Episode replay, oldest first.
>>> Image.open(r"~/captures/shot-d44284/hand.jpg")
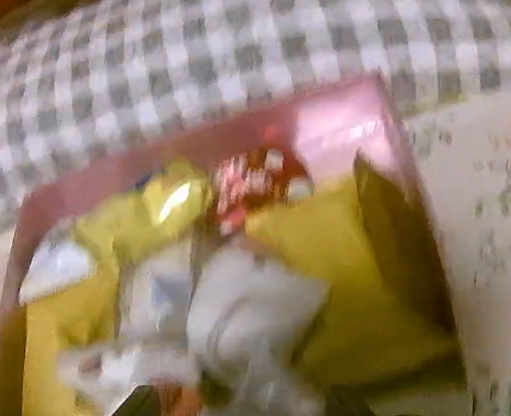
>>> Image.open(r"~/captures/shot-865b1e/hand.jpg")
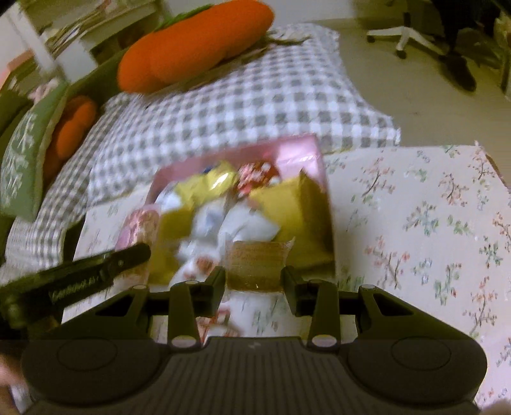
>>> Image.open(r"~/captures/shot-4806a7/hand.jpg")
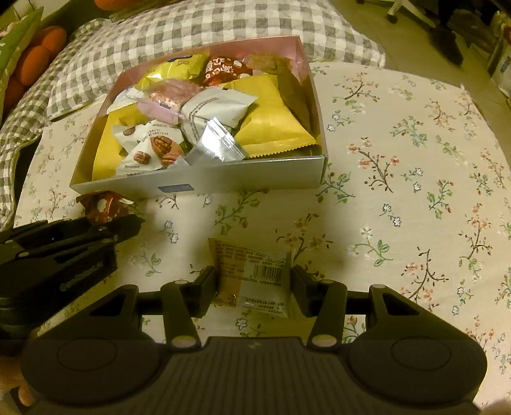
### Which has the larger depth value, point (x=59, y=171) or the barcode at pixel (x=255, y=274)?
Point (x=59, y=171), it's more distant.

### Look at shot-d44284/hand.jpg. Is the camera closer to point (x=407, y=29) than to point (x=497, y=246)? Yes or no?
no

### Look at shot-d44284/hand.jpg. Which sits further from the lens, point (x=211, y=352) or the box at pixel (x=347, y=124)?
The box at pixel (x=347, y=124) is the more distant one.

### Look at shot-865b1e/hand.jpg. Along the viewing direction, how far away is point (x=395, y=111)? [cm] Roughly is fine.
I'd say 78 centimeters.

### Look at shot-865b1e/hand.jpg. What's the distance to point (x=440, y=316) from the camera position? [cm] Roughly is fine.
About 17 centimeters.

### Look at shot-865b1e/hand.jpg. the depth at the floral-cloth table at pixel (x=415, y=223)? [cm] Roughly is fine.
Maybe 23 centimeters.

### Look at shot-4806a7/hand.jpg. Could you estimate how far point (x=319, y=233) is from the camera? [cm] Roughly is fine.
19 centimeters or so.

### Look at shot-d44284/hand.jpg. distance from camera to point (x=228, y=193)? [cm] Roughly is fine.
That's 31 centimeters.

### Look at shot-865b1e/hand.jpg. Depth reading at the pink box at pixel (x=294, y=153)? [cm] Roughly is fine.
About 32 centimeters.

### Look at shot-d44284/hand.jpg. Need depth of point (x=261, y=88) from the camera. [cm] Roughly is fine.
About 34 centimeters from the camera.

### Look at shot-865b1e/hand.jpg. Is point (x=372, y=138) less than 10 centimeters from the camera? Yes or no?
no

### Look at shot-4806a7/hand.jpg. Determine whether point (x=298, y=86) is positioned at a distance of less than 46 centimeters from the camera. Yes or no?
yes

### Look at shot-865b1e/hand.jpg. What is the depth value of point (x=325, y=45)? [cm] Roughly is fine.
I'd say 44 centimeters.

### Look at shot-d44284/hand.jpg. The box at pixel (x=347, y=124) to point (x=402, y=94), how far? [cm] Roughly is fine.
Looks like 4 centimeters.

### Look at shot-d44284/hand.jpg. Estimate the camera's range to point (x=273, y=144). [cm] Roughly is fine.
The depth is 34 centimeters.

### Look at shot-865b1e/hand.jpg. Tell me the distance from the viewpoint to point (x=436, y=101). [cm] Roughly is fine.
Looks like 74 centimeters.

